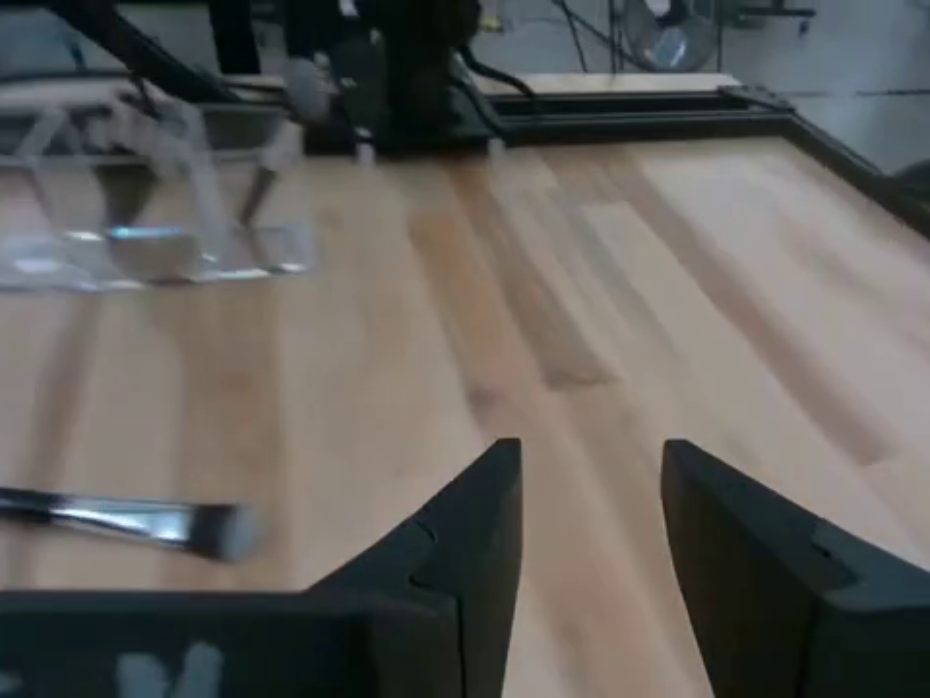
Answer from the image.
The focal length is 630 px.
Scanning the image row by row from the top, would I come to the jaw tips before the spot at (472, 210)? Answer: no
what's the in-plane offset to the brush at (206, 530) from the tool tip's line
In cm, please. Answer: 13.5 centimetres left / 9.1 centimetres down
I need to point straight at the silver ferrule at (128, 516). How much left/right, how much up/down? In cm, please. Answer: 16.7 centimetres left / 8.8 centimetres down
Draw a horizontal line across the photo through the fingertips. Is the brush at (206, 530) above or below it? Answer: below
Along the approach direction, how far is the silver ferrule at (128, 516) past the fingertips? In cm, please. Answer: 10.7 centimetres
